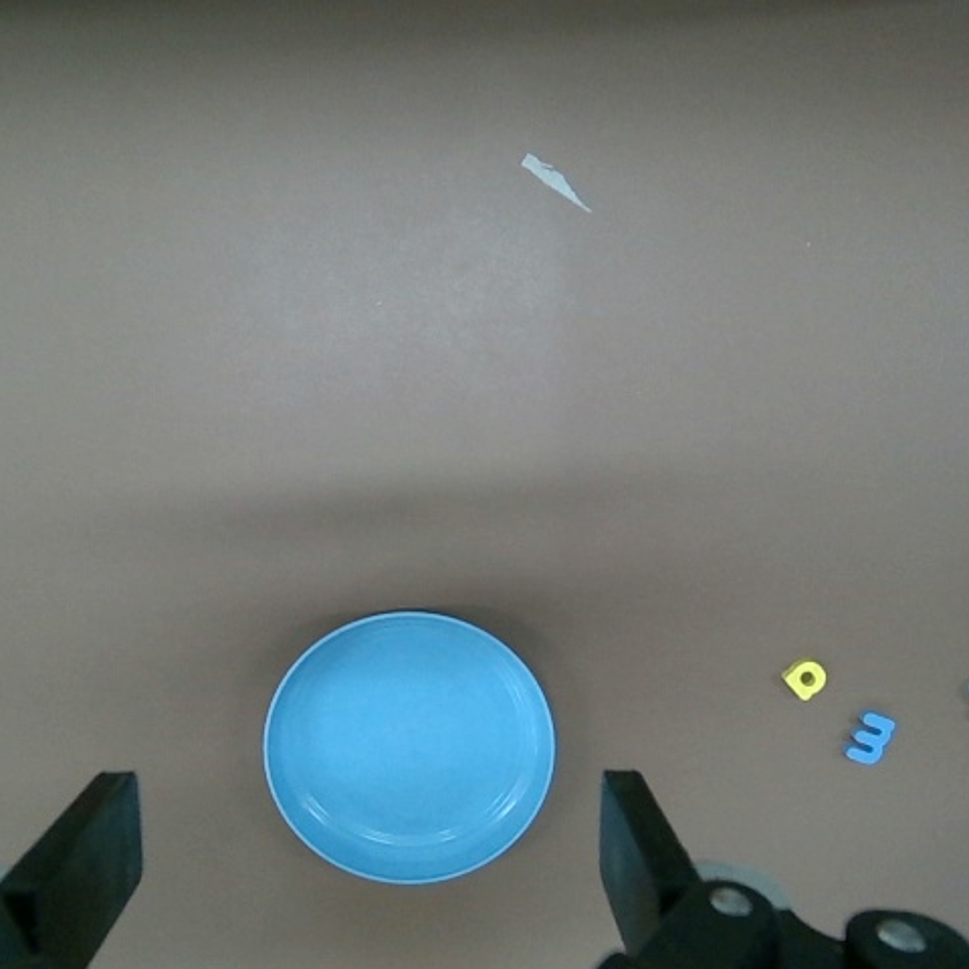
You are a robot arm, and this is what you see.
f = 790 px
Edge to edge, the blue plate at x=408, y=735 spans 19.7 cm.
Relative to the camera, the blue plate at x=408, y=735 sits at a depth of 54.9 cm.
